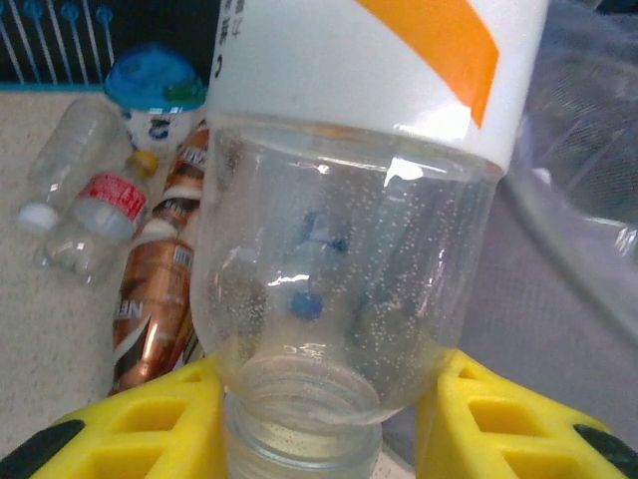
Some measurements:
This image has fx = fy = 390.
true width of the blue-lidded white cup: 3.6 in
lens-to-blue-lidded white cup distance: 15.6 in
